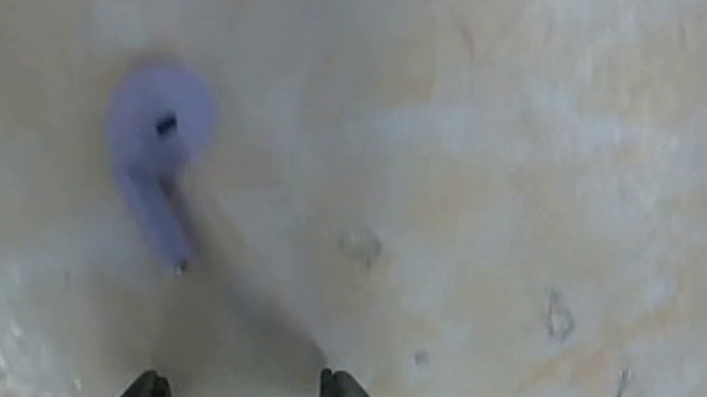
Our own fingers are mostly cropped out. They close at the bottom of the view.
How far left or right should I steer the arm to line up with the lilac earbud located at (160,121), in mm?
14mm left
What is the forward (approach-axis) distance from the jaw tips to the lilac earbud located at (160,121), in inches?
~0.8in
